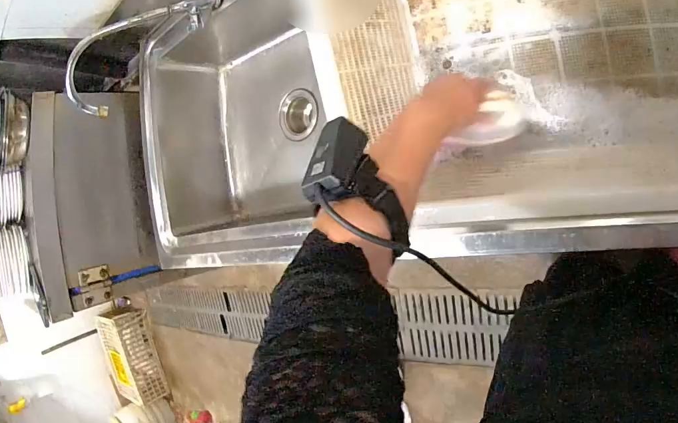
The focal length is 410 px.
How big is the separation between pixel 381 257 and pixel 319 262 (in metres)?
0.06

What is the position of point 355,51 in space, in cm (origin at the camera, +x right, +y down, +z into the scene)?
(1.4, -22.3, 54.4)

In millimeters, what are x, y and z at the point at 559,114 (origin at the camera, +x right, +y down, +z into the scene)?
(293, -141, 494)

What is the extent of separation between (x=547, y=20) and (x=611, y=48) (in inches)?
3.97

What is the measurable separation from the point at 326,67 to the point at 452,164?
0.23 meters

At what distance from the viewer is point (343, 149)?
30.5cm

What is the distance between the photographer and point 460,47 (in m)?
0.57

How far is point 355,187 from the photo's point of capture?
0.30m

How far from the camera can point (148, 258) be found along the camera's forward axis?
962mm

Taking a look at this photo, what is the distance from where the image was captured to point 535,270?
1.19 m

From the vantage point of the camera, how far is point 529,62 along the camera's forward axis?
20.24 inches

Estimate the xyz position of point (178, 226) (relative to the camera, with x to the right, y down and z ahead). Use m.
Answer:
(-0.380, 0.025, 0.916)

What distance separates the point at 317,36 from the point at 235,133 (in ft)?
1.93

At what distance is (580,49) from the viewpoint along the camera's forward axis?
47.1 cm

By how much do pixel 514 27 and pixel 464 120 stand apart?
8.36 inches

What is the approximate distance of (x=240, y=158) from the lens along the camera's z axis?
105.4 cm

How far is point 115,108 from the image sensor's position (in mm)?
980
